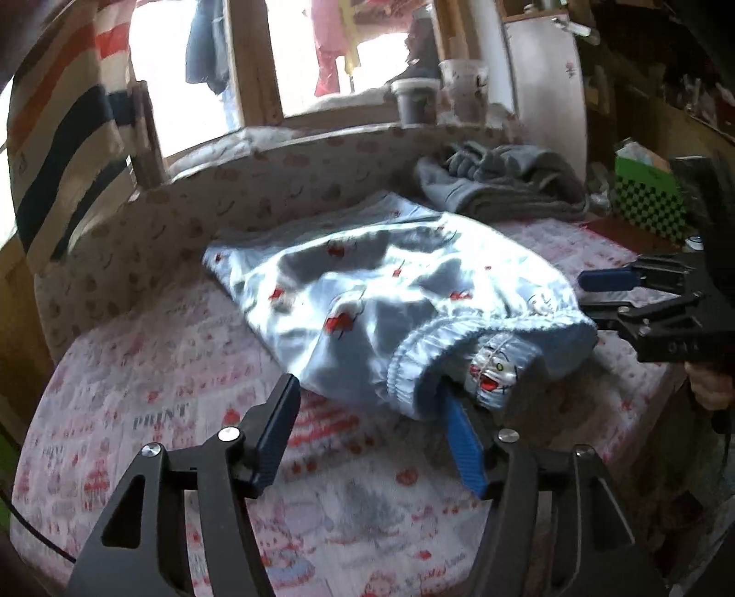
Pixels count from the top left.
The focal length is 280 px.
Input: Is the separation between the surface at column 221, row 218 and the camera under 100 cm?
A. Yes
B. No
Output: A
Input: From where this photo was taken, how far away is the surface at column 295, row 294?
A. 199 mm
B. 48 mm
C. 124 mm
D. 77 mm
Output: A
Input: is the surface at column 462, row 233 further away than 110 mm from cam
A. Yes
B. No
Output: A
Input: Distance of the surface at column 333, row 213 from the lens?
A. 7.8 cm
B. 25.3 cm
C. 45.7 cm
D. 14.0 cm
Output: C
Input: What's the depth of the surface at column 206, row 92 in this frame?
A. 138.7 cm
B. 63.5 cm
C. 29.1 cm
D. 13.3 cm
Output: B
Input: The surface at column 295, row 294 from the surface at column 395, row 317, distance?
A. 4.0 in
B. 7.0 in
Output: A
